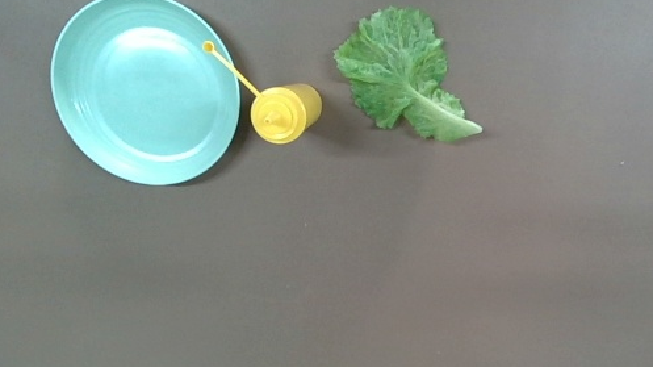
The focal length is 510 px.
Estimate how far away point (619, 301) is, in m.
0.645
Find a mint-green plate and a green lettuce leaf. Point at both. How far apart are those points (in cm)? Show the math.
Mint-green plate: at (147, 103), depth: about 56.0 cm
Green lettuce leaf: at (393, 61), depth: about 53.9 cm
Difference in the image plane: about 27.5 cm
Depth difference = 56.0 - 53.9 = 2.1 cm
Total distance = sqrt(difference in the image plane^2 + depth difference^2) = sqrt(27.5^2 + 2.1^2) = 27.6 cm
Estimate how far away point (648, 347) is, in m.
0.665
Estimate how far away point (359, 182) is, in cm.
59.6
